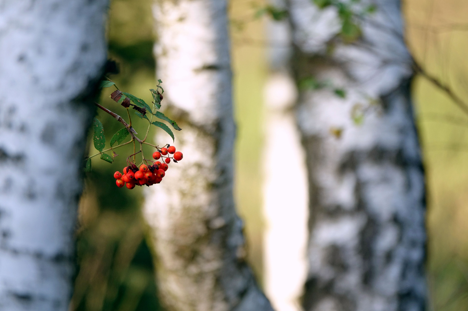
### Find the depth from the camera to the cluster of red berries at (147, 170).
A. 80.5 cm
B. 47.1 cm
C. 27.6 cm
B.

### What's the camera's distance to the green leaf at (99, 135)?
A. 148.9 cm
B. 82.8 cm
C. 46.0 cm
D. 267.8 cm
C.

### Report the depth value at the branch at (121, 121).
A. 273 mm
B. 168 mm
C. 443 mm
C.

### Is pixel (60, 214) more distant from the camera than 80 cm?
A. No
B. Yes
A.

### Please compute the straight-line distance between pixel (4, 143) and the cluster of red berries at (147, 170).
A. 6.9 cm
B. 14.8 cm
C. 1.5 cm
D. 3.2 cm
B.

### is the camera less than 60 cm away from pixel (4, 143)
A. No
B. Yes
B.

